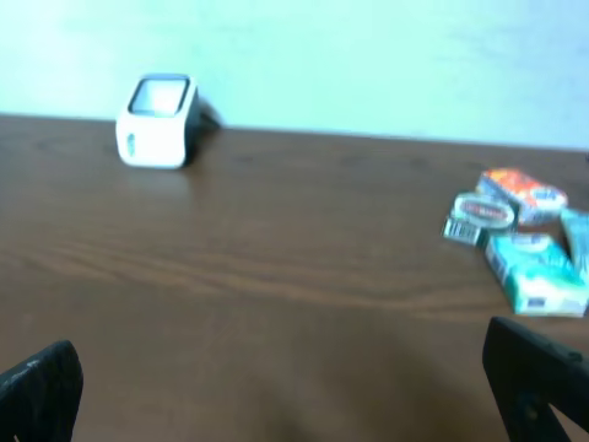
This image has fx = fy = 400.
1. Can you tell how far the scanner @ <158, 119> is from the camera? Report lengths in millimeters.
470 millimeters
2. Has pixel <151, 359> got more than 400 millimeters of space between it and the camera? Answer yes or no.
No
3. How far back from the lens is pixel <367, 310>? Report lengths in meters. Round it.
0.32 meters
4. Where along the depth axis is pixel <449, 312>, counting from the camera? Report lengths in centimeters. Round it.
33 centimeters
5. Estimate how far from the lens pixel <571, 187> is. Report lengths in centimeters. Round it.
49 centimeters
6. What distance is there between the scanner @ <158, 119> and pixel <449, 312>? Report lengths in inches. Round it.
15 inches
